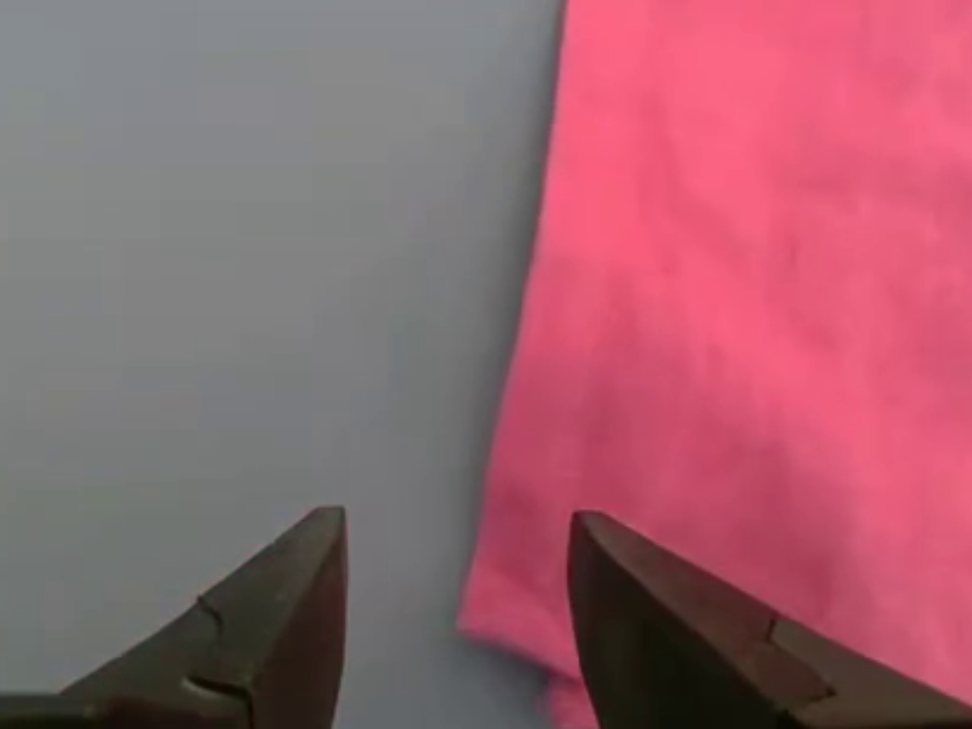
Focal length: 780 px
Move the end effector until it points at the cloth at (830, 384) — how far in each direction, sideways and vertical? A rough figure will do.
Right by 0.07m, then up by 0.01m
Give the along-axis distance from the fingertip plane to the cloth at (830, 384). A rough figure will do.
0.04m
